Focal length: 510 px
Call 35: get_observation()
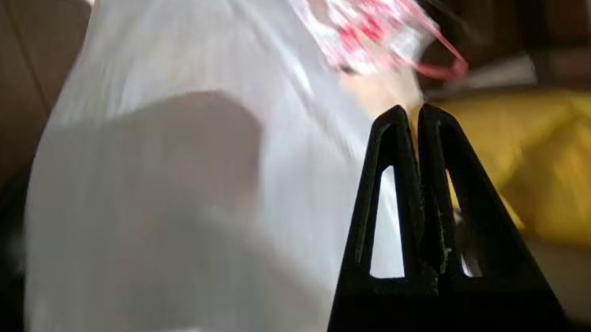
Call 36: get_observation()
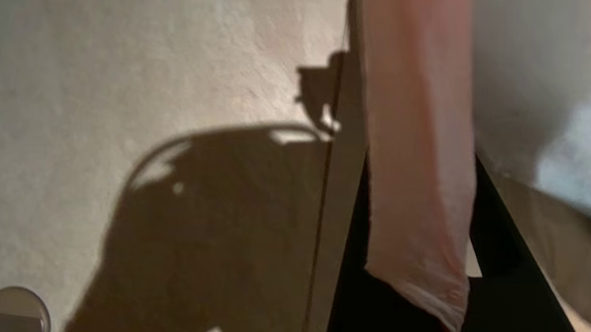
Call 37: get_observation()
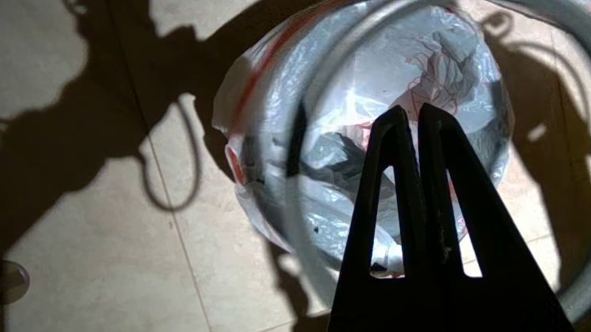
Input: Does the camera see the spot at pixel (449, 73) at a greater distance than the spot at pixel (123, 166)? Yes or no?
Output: No.
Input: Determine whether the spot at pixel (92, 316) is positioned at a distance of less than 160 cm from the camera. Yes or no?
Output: Yes.
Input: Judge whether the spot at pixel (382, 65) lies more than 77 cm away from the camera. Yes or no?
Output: No.
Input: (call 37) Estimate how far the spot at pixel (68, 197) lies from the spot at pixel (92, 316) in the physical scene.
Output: Approximately 16.5 cm.
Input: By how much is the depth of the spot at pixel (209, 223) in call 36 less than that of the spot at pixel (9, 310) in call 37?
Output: 34.0 cm.
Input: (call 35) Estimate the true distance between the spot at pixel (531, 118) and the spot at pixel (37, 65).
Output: Approximately 54.4 cm.
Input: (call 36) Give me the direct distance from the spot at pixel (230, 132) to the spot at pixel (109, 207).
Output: Approximately 10.5 cm.
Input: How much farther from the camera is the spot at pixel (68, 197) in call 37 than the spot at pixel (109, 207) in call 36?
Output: 30.6 cm.
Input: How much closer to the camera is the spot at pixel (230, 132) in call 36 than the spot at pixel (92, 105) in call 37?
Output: 31.1 cm.
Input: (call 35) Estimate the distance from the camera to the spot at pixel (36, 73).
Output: Approximately 54.3 cm.
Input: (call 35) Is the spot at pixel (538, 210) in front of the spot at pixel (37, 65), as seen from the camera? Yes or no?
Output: No.
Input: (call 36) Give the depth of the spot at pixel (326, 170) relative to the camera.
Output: Approximately 35.7 cm.
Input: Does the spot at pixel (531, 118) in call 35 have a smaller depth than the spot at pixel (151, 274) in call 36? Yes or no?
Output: No.
